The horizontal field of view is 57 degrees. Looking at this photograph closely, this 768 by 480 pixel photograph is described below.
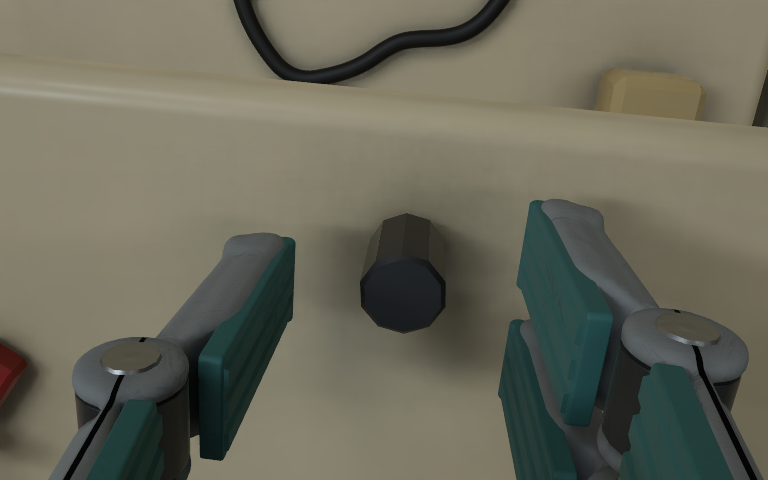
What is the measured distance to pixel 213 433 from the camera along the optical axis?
0.341 feet

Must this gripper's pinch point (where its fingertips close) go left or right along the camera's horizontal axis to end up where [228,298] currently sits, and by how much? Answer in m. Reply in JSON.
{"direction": "left", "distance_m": 0.028}

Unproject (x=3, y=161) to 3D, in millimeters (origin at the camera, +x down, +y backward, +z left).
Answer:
(-18, -165, 89)

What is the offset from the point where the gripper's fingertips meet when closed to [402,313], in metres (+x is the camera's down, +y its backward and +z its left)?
(-0.002, -0.014, -0.001)

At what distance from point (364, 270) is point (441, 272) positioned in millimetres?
16

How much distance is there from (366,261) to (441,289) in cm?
1.8

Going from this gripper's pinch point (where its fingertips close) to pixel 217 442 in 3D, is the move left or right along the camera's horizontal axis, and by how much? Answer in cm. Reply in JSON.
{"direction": "left", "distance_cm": 2.7}

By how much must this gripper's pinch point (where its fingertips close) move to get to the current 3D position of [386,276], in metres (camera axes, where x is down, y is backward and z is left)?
(-0.009, -0.011, 0.002)

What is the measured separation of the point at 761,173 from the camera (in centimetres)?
15.4

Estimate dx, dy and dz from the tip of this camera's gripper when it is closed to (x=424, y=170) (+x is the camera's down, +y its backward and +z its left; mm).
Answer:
(-32, -30, -6)

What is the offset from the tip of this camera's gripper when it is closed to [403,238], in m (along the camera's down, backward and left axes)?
(-0.017, -0.018, -0.001)

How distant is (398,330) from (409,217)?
2.8 cm

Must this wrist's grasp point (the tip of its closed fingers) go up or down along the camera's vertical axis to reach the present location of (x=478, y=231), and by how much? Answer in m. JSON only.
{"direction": "up", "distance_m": 0.019}

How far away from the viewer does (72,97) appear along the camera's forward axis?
0.159 metres

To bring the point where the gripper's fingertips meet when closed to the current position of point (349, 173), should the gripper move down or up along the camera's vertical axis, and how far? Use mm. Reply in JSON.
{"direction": "up", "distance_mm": 32}

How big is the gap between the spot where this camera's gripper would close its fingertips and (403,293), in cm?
1.4

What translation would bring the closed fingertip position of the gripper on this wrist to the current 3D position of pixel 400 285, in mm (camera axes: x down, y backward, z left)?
(-8, -12, -1)

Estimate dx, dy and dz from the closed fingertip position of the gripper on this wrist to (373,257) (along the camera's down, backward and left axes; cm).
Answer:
(-1.3, -1.6, 0.5)

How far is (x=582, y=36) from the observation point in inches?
13.11

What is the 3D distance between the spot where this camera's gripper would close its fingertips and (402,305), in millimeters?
14
